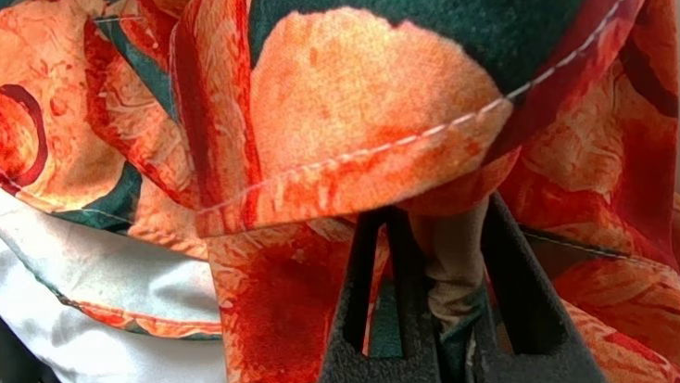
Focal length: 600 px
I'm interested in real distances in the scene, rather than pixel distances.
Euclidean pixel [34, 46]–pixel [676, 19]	224mm
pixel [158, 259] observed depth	236mm
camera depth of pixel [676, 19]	172mm
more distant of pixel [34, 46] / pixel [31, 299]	Pixel [31, 299]
